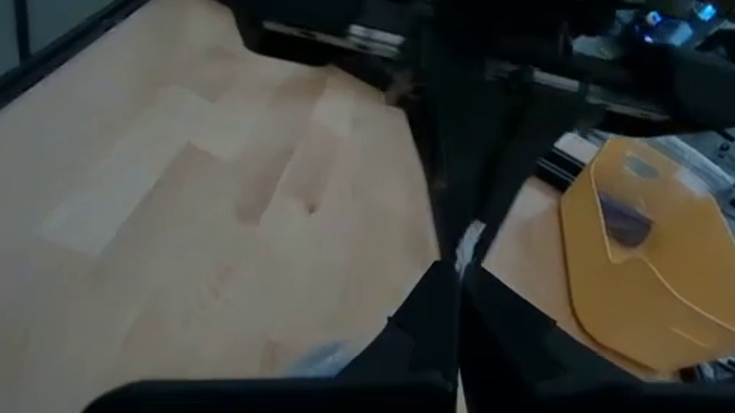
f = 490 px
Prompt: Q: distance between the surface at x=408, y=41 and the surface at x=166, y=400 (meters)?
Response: approx. 0.147 m

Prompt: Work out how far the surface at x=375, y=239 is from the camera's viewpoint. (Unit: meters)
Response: approx. 0.467 m

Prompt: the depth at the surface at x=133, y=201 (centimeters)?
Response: approx. 38.2 cm

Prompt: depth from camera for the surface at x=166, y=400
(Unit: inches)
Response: approx. 1.4 in

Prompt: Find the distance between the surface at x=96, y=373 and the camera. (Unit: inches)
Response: approx. 12.0 in

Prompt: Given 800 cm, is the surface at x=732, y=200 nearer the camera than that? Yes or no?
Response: yes

